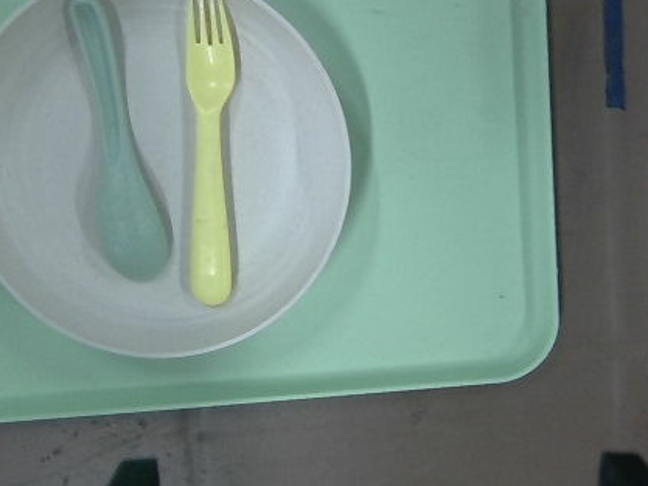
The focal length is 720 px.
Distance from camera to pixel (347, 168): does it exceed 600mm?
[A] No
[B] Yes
[A] No
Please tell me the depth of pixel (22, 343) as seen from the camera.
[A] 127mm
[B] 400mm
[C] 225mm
[B] 400mm
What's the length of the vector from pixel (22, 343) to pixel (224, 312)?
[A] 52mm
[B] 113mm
[B] 113mm
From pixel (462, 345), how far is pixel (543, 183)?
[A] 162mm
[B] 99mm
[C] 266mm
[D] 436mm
[B] 99mm
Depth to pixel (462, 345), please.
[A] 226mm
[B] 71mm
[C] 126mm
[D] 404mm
[D] 404mm
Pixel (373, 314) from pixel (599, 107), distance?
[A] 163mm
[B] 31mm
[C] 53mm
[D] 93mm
[A] 163mm
